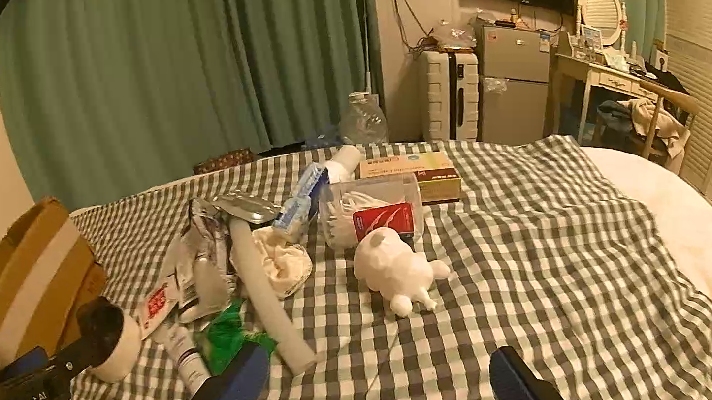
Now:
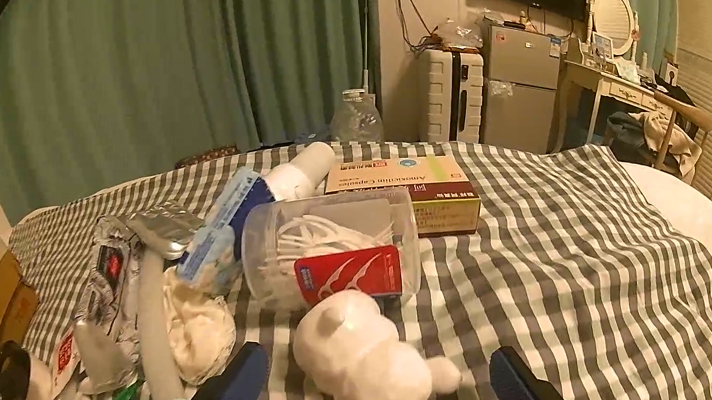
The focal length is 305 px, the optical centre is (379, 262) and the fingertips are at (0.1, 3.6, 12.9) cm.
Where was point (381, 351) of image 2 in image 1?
[404, 255]
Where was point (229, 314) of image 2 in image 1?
[306, 252]
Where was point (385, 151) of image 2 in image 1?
[396, 150]
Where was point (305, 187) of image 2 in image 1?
[345, 175]
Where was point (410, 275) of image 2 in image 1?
[418, 227]
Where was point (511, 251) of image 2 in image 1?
[484, 211]
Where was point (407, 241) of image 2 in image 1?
[415, 206]
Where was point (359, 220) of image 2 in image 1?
[384, 194]
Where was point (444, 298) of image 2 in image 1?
[440, 239]
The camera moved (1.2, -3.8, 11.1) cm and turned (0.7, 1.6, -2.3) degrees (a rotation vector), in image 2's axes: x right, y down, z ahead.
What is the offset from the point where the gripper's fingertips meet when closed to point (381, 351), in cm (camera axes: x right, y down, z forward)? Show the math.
Same point in image 1: (404, 255)
Lens distortion: small
With the camera's turn undone = (404, 255) rotated by (-0.7, -1.6, 2.3) degrees = (396, 260)
Disparity in y = 260 - 351 = -91 px
Pixels from centre = 260 - 262 = -2 px
Depth = (focal length * move down - pixels from centre * move ahead) / disparity = (305 * (-3.8) - (-2) * 11.1) / (-91) = (-1159 - (-22.2)) / (-91) = -1136.8 / (-91) = 12.5 cm
Right of the camera = (x - centre x) * depth / focal length = (381 - 379) * 12.5 / 305 = 0.1 cm
Down from the camera = (y - centre y) * depth / focal length = (351 - 262) * 12.5 / 305 = 3.6 cm
From the fingertips = (right, down, depth) - fingertips = (0.1, 3.6, 12.5) - (0.1, 3.6, 12.9) = (0.0, 0.0, -0.4) cm
If I closed now, would that point be between the fingertips? yes
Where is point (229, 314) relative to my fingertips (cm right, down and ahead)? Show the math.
Same point in image 1: (306, 252)
Lens distortion: too large to triangulate
Depth by eye ~ 15.6 cm
Right of the camera ~ -8.5 cm
Down from the camera ~ 2.9 cm
From the fingertips = (right, down, depth) - fingertips = (-8.5, 2.9, 15.6) - (0.1, 3.6, 12.9) = (-8.6, -0.7, 2.7) cm
If I closed now, would that point be between the fingertips? no
